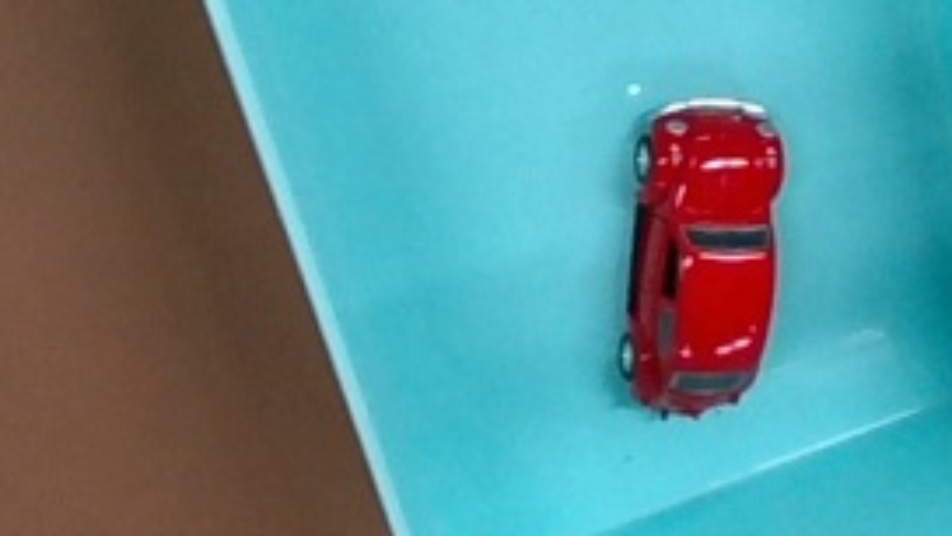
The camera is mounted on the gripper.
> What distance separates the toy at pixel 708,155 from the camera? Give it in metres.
0.441 m
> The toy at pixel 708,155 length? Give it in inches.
4.2 in
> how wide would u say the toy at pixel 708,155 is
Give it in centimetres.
4.6 cm
